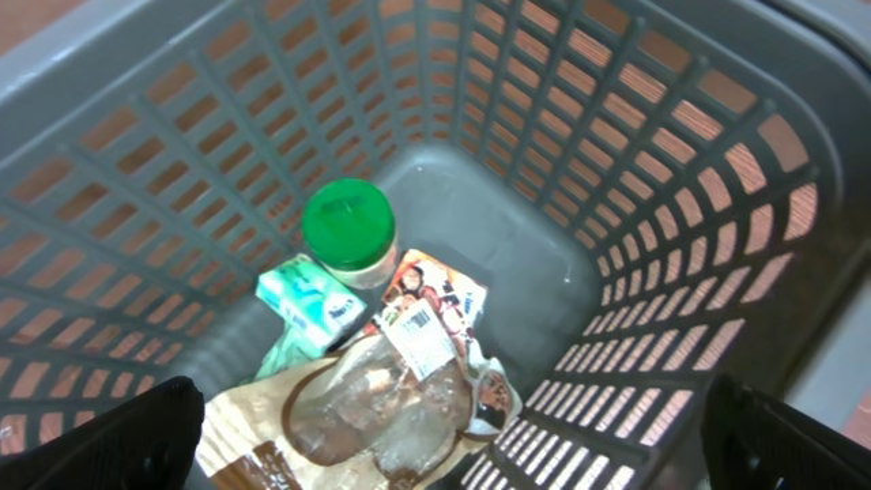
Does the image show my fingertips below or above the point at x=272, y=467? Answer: above
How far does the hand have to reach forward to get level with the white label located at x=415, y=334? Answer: 196 millimeters
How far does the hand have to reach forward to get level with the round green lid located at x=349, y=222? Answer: 227 millimeters
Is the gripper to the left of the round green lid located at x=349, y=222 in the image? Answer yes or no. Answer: no
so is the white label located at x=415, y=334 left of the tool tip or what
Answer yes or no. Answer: yes
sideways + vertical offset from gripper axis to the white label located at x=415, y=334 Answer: left by 15 millimeters, down by 131 millimeters
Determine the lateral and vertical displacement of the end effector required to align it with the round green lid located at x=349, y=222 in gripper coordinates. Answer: left by 64 millimeters, down by 54 millimeters
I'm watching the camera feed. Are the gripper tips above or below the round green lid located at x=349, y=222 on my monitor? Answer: below
